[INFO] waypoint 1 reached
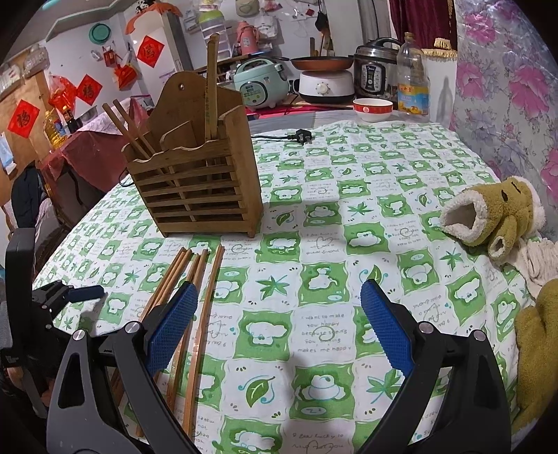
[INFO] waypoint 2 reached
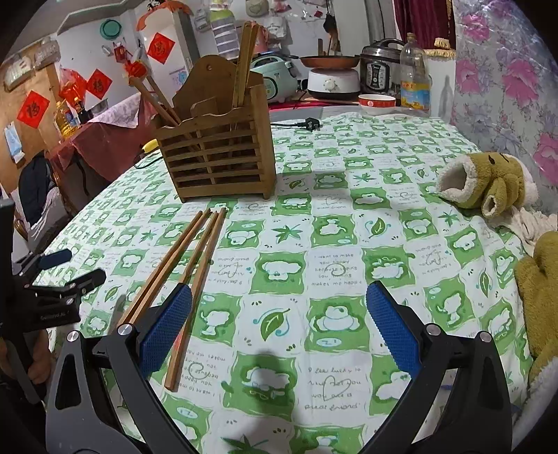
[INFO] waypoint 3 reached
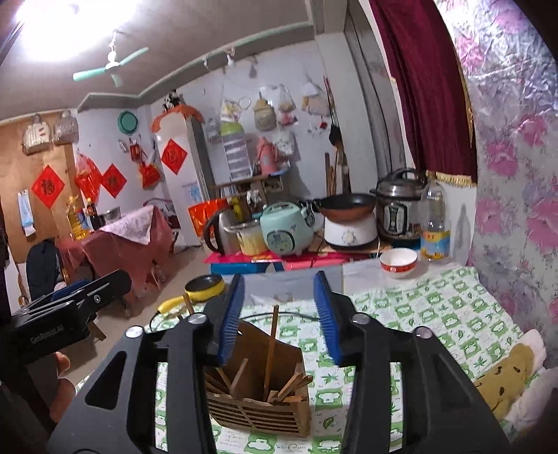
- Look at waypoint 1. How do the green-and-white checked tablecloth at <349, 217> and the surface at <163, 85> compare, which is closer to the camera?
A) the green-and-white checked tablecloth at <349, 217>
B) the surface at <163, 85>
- A
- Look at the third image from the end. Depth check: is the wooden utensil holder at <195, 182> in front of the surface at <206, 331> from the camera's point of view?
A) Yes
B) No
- B
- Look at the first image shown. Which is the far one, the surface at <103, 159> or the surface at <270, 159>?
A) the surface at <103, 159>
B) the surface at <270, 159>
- A
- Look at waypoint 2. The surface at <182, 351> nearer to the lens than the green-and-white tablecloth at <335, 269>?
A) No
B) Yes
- B
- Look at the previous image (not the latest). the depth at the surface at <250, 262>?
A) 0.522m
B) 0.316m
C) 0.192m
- C
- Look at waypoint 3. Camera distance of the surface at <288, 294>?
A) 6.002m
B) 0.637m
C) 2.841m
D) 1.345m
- B
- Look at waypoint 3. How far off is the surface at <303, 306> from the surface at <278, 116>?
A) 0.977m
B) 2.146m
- B
